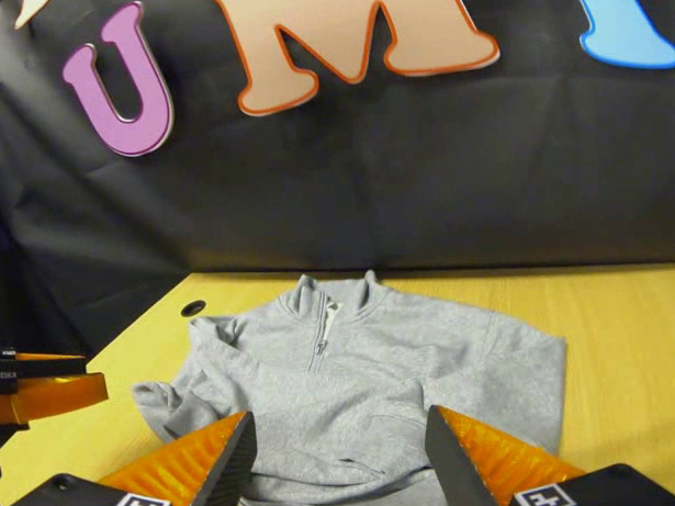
In camera coordinates, the spot at (516, 427) has a depth of 0.250 meters.
In camera coordinates, the spot at (397, 274) has a depth of 0.609 meters.
In camera coordinates, the spot at (536, 384) has a depth of 0.287 meters.
In camera coordinates, the spot at (440, 371) has a depth of 0.359 meters.
In camera coordinates, the spot at (310, 293) has a depth of 0.597 meters.
In camera coordinates, the spot at (119, 393) has a depth of 0.454 meters.
The spot at (252, 257) is at a depth of 0.724 meters.
